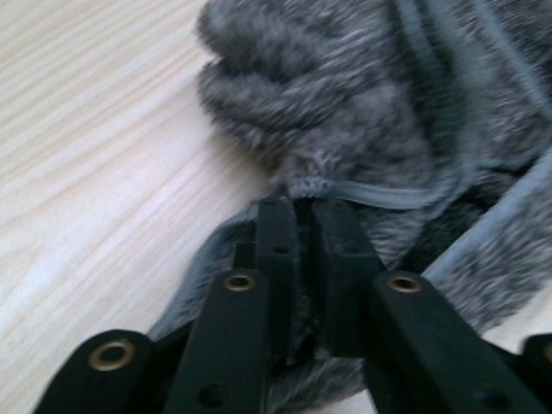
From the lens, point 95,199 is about 13.8 centimetres away.
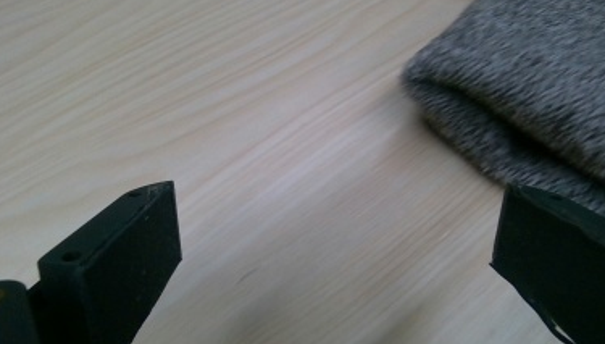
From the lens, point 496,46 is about 14.4 centimetres away.
